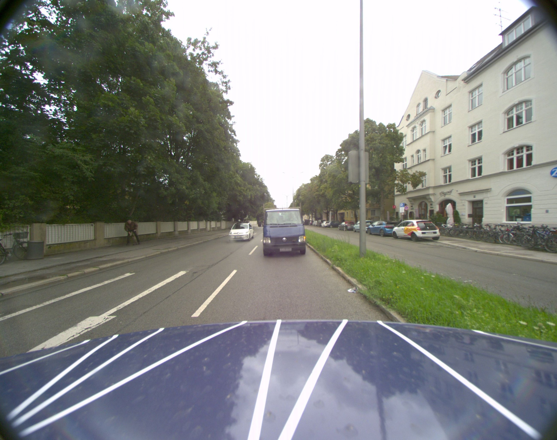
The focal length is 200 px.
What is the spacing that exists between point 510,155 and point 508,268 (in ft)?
57.3

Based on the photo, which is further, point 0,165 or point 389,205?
point 389,205

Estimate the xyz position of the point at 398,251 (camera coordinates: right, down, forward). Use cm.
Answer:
(637, 157, 1049)

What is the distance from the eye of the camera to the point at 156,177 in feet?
38.1

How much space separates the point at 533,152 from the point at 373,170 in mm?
14380

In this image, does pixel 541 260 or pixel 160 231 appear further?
pixel 160 231

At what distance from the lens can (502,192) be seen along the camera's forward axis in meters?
17.3

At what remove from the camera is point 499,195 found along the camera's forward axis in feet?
57.4

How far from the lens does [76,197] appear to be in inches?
384

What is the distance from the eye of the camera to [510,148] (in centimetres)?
1658

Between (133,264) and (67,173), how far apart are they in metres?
5.08

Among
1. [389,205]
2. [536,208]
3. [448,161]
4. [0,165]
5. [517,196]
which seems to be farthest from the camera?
[389,205]

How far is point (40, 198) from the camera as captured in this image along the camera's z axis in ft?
27.2

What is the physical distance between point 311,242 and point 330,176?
24.9 metres

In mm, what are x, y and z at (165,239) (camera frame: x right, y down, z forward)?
(-10166, 1538, 17360)

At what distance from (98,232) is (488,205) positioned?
30.9 metres

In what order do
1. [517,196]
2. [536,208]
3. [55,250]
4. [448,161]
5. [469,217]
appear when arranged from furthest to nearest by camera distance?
[448,161] > [469,217] > [517,196] > [536,208] > [55,250]

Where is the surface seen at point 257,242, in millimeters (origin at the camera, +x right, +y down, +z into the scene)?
(-1624, 1536, 14705)

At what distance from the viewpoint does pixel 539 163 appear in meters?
14.8

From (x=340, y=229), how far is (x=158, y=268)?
28539 mm

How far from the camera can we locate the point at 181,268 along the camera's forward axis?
7237 millimetres

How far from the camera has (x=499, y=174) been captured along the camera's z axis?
17.3m

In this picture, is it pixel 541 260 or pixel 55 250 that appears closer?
pixel 541 260
